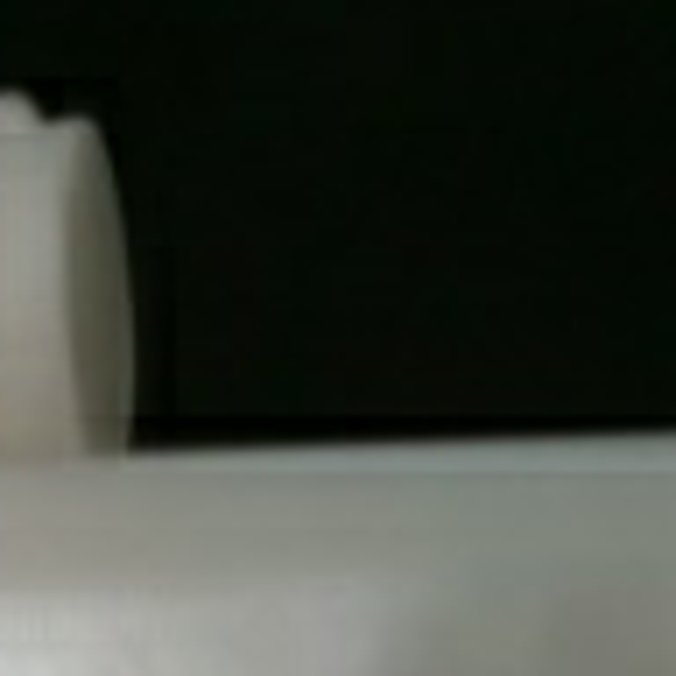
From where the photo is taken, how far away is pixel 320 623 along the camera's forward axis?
7.4 centimetres

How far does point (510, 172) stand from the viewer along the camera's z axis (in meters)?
0.136

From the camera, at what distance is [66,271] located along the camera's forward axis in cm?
10.2

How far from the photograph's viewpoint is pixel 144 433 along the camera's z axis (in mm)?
146

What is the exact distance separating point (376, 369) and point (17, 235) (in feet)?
0.169

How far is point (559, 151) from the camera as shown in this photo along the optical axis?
5.30 inches

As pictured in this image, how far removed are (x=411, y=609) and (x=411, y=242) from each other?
0.222 feet

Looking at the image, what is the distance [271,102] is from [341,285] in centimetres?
1.5

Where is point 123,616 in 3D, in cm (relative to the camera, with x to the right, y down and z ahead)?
(-1.4, 1.0, 7.5)

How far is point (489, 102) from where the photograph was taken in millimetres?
135

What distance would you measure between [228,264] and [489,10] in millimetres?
37

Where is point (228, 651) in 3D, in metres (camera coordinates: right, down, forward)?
(-0.007, 0.012, 0.075)

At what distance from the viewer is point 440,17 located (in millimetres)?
134

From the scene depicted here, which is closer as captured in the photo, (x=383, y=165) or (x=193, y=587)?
(x=193, y=587)

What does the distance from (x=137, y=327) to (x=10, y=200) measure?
0.041 metres

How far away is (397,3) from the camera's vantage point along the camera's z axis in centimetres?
13.4

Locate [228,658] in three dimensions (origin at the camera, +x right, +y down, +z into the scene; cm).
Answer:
(-0.7, 1.2, 7.5)

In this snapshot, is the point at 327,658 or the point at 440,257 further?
the point at 440,257

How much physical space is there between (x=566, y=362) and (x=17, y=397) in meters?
0.068

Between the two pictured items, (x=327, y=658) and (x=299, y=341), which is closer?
(x=327, y=658)

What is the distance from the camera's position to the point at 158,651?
75mm
